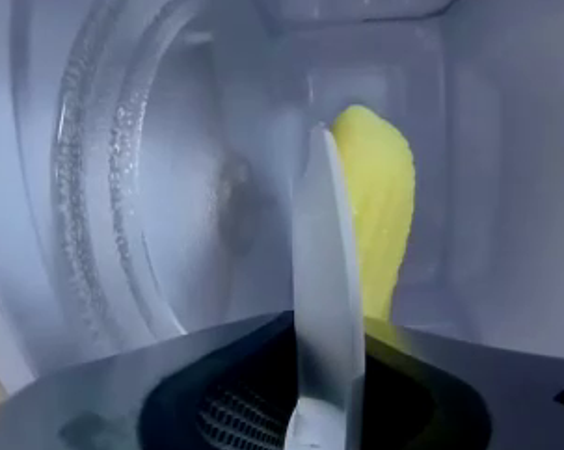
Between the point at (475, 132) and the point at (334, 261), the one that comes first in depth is the point at (334, 261).
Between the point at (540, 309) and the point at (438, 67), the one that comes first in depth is the point at (540, 309).
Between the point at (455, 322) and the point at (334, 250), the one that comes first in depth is the point at (334, 250).
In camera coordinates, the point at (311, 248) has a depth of 9.2 centimetres.
